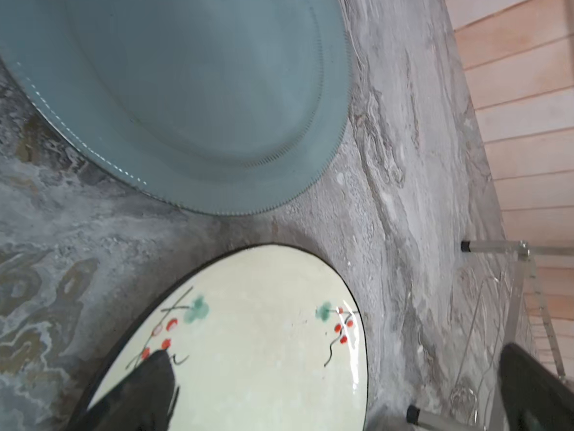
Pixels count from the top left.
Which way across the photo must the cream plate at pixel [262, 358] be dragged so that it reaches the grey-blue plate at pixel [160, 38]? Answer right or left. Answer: left
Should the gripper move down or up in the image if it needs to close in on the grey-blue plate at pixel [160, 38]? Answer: up
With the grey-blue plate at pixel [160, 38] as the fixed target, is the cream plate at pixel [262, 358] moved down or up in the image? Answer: up
